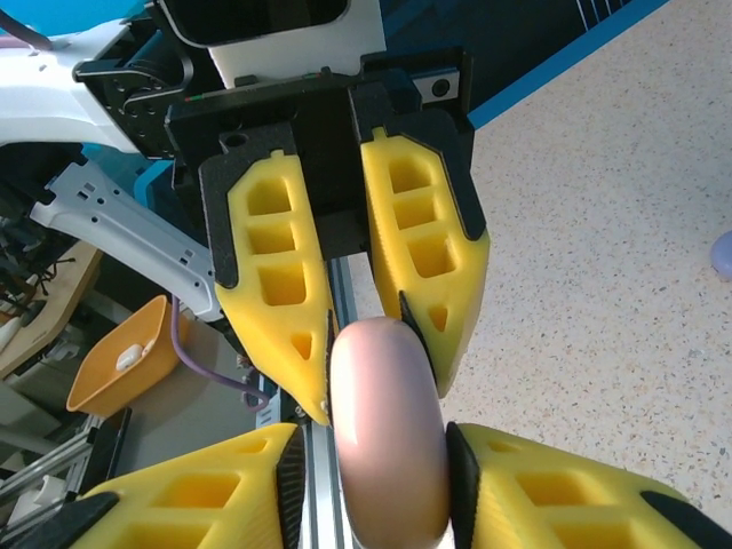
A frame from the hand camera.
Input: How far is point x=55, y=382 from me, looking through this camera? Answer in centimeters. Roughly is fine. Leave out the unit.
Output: 261
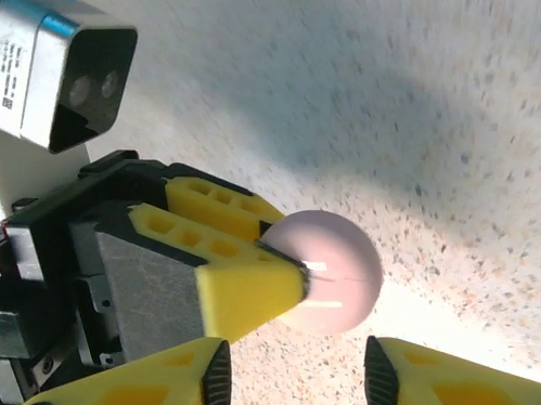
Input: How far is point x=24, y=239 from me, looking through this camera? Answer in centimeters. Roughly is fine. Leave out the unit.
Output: 13
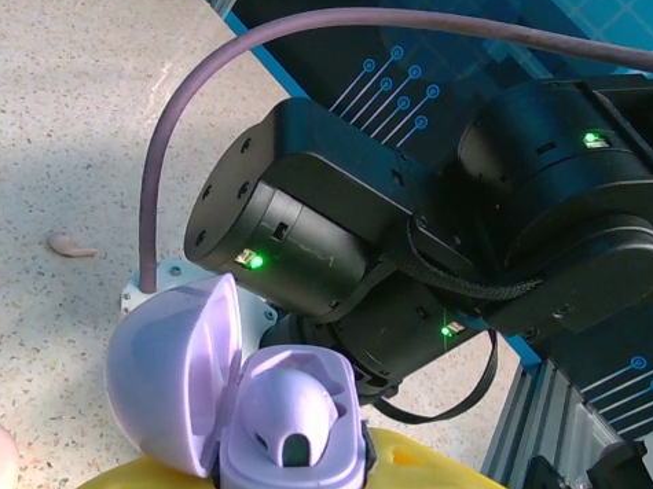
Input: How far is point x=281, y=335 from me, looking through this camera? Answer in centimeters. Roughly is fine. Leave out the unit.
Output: 25
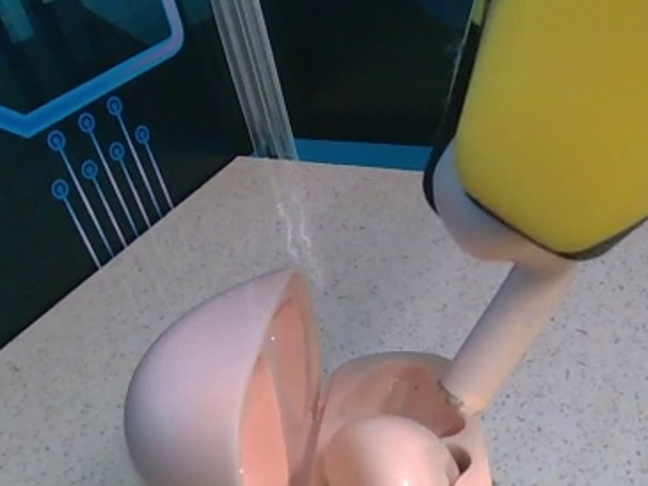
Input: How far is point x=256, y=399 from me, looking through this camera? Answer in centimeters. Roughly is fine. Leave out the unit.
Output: 6
